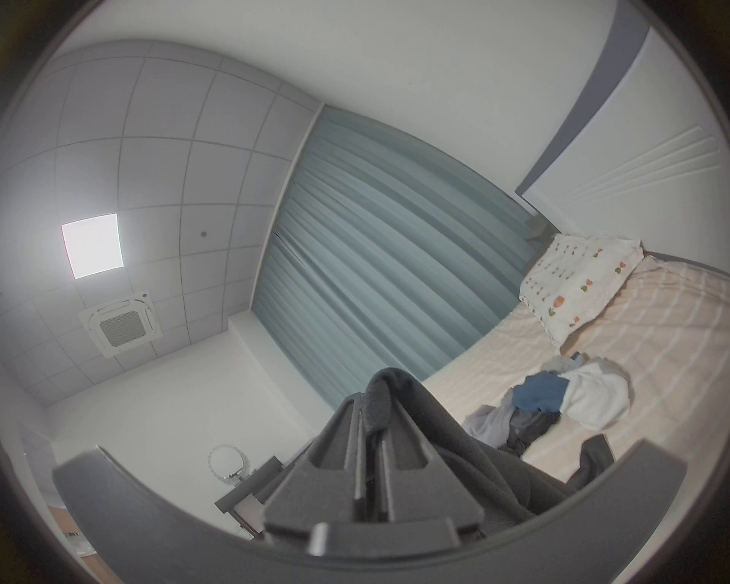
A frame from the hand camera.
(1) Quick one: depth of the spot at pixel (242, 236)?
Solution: About 2.20 meters.
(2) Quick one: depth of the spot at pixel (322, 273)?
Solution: About 2.19 meters.
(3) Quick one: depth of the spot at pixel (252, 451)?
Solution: About 2.06 meters.
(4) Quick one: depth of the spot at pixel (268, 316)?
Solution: About 3.04 meters.
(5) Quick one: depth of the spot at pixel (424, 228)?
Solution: About 1.51 meters.
